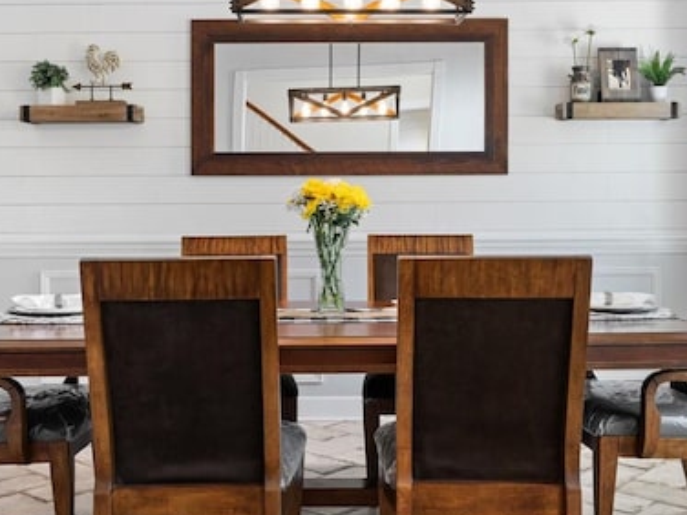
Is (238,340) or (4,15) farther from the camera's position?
(4,15)

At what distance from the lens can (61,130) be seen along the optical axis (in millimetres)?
4757

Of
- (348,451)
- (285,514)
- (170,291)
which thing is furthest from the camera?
(348,451)

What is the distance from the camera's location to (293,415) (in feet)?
11.0

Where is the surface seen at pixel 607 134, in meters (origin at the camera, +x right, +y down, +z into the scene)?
(1.34, -0.63, 4.80)

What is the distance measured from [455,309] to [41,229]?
3170 millimetres

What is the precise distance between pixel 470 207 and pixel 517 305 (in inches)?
105

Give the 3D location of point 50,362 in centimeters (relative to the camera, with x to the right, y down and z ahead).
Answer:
(-76, 27, 246)

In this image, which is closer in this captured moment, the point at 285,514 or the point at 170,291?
the point at 170,291

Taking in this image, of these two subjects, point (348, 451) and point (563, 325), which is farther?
point (348, 451)

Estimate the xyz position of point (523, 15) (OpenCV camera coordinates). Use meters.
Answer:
(0.91, -1.22, 4.76)

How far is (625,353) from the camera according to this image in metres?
2.51

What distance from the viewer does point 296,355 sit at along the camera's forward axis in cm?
249

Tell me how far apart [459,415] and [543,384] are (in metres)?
0.21

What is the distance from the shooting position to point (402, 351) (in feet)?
7.19

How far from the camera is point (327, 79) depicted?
186 inches

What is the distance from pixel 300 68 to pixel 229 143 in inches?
20.4

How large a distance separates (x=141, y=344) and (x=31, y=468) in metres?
2.14

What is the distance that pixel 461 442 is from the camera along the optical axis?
2278mm

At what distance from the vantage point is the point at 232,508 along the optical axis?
89.7 inches

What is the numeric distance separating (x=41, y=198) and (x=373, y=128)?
1717 mm

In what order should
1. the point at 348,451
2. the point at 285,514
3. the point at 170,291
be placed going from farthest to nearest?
the point at 348,451 > the point at 285,514 > the point at 170,291

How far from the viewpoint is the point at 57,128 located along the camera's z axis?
4.76m
